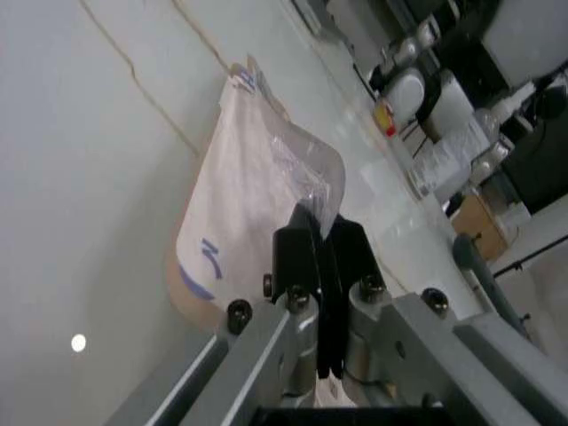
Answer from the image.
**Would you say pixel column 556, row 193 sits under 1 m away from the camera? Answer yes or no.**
No

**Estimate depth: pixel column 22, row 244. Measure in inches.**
The camera is 4.0 in from pixel column 22, row 244.

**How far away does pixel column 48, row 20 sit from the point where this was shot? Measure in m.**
Approximately 0.149 m.

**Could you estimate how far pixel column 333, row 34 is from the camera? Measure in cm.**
Around 59.2 cm.

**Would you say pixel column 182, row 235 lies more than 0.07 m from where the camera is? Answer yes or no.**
Yes

